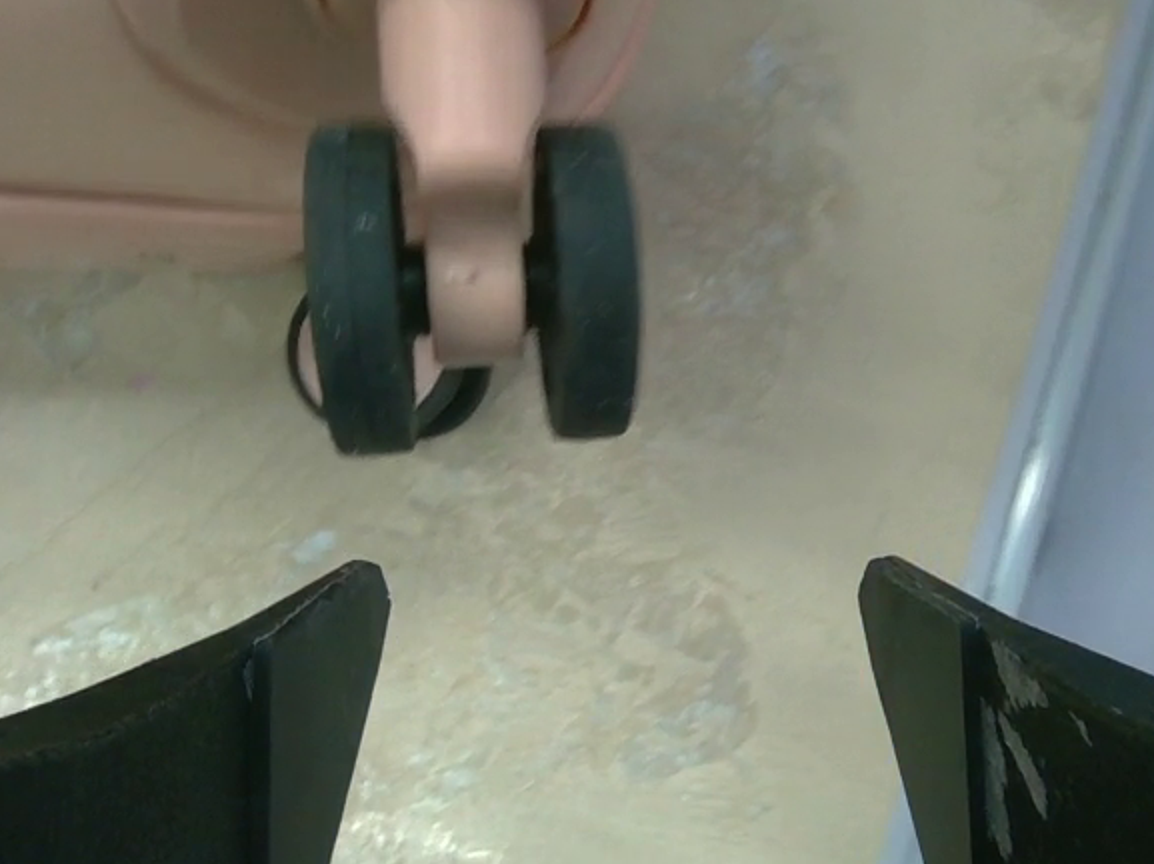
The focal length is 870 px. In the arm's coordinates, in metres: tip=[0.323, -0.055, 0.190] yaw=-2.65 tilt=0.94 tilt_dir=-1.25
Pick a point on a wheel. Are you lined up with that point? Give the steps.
Wheel: at (581, 253)
Spot straight below the gripper: (520, 544)
Offset right in the image ≈ -0.010 m (measured in the arm's xy plane; from this camera angle, the point appears right of the landing spot)
Offset up in the image ≈ 0.051 m
Image right, in the arm's axes = (cos(yaw), sin(yaw)) = (cos(-2.65), sin(-2.65)) = (-0.882, -0.472)
Image up, in the arm's axes = (-sin(yaw), cos(yaw)) = (0.472, -0.882)
Move = offset right × image right + offset up × image up = -0.010 × (-0.882, -0.472) + 0.051 × (0.472, -0.882) = (0.033, -0.040) m
New position = tip + move = (0.323, -0.055) + (0.033, -0.040) = (0.356, -0.095) m
Length of the move = √(0.033² + (-0.040)²) = 0.052 m
Lined up (within 0.02 m)? 0.052 ≥ 0.02, so no
